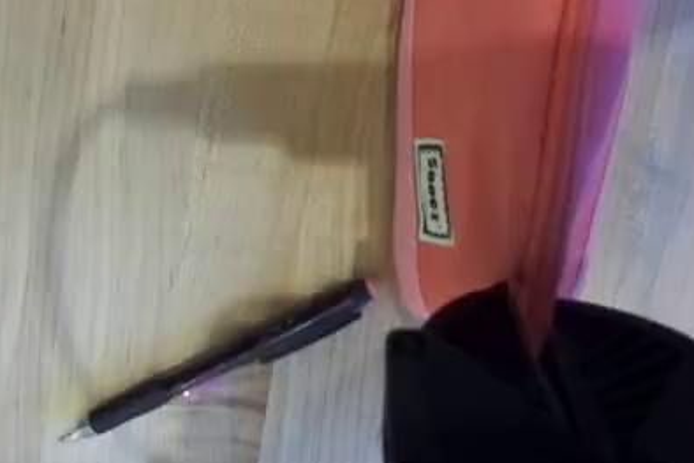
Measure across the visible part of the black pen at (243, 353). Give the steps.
True span ~ 14.5 cm
Edges: (66, 441), (370, 291)
Span in pixels = sqrt((370 - 66)**2 + (441 - 291)**2) = 339 px
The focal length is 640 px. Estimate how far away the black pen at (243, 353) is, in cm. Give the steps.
Depth = focal length * true span / span in pixels = 640 * 14.5 / 339 = 27.4 cm
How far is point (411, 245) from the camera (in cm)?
24.9
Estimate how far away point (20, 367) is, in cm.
26.9
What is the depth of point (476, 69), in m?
0.190
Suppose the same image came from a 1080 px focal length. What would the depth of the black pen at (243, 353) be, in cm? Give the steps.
Depth = focal length * true span / span in pixels = 1080 * 14.5 / 339 = 46.2 cm
